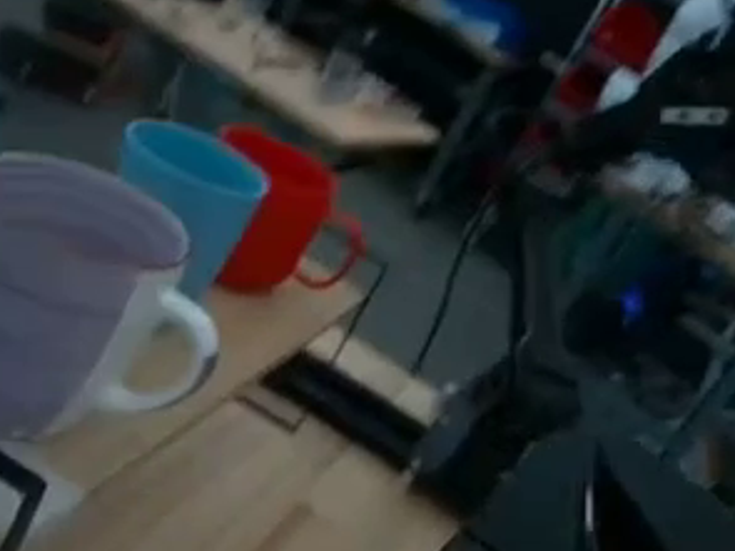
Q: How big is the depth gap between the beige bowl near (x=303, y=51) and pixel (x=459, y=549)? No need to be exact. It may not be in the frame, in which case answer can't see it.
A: can't see it
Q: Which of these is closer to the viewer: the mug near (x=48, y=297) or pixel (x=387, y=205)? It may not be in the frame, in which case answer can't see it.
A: the mug near (x=48, y=297)
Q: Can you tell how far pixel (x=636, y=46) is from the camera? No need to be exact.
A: roughly 12 ft
